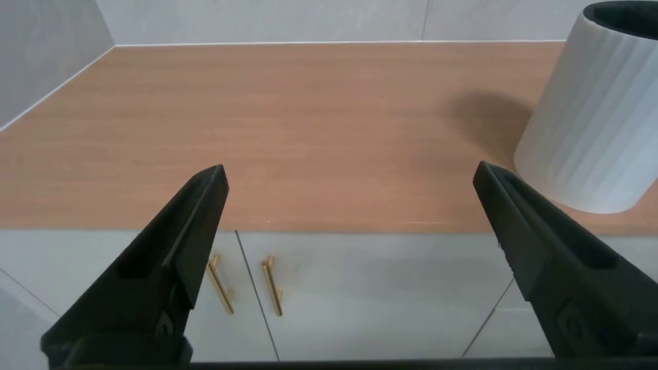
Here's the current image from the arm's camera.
Compute the depth difference, the surface at <301, 118> minus the surface at <612, 112>. No need to be exact. Answer: 251 mm
Tell me whether the surface at <564, 133> is closer to the camera than the surface at <360, 145>. Answer: Yes
Tell me the distance from the viewpoint to the surface at <362, 170>. No need to be exact. Answer: 485 mm
How far away from the viewer does the surface at <359, 235> sit? No need to be exact. Answer: 431 mm
